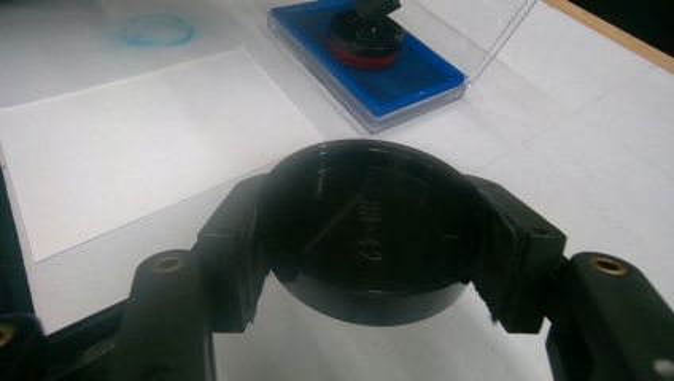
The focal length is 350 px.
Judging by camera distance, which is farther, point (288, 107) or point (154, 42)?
point (154, 42)

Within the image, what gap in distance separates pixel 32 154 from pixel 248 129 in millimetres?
109

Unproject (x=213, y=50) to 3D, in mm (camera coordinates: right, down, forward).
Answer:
(-89, -101, 248)

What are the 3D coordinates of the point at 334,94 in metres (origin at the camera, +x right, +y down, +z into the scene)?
(-0.001, -0.065, 0.233)

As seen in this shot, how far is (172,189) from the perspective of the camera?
17.5cm

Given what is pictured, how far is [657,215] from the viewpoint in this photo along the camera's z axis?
21.1cm

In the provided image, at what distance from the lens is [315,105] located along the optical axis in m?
0.228

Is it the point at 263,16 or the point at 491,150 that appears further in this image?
the point at 263,16

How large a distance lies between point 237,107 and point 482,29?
250mm

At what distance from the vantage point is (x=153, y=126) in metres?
0.198

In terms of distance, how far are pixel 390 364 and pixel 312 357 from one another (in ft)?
0.104

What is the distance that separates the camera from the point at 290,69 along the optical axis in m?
0.247

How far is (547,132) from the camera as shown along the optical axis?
245mm

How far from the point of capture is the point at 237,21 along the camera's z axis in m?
0.275

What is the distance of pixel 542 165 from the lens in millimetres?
223

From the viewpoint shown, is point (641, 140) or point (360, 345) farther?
point (641, 140)

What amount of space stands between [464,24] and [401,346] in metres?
0.305

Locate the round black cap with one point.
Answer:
(371, 227)
